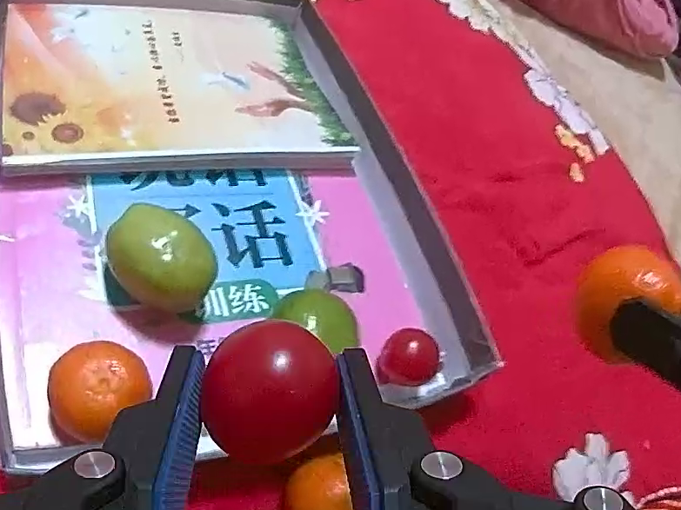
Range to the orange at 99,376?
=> It's roughly 6.9in from the lens.
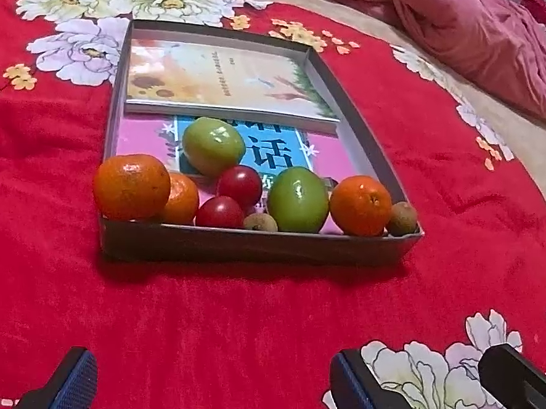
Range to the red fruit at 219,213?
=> It's roughly 9.1in from the lens.
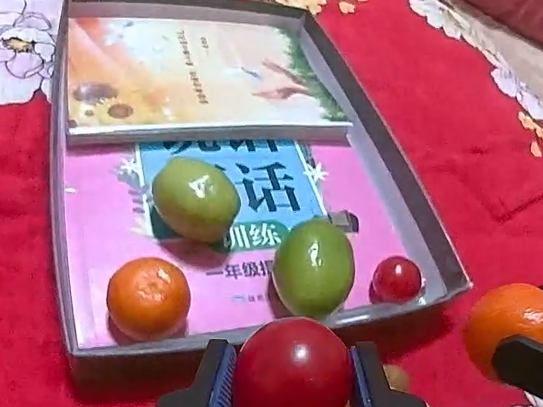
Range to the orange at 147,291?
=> It's roughly 7.7in from the lens.
